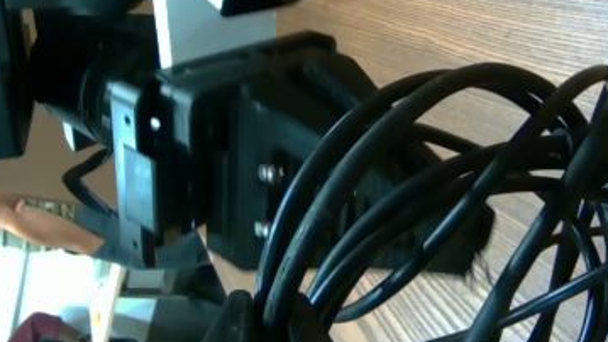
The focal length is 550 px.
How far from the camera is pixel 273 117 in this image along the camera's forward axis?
0.155 meters

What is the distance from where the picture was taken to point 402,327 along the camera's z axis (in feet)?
1.457

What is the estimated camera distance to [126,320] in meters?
2.542

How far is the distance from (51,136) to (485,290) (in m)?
0.665

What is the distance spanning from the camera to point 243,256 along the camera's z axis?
0.179m

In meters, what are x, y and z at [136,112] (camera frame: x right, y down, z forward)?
(-0.048, -0.017, 0.154)

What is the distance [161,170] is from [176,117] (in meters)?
0.018

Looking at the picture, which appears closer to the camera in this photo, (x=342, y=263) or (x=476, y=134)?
(x=342, y=263)

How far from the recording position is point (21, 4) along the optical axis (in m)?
0.204

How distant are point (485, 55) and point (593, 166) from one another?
0.985ft

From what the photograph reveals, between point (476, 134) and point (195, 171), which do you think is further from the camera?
point (476, 134)

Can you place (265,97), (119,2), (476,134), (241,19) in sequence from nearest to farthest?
(265,97)
(241,19)
(119,2)
(476,134)

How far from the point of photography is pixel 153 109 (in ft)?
0.520

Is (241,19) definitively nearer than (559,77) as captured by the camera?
Yes

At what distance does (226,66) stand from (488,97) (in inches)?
10.51

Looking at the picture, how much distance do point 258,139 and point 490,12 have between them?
294 millimetres

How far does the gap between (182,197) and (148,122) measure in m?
0.028

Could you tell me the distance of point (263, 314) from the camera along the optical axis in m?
0.085

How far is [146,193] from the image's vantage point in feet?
0.541

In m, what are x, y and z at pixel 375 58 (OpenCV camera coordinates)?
(0.067, -0.108, 0.518)

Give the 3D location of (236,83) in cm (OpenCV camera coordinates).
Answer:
(-2.0, -2.6, 15.9)

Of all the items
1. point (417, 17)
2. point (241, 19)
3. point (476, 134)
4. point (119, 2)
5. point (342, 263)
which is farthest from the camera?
point (417, 17)

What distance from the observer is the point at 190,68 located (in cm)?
16.6
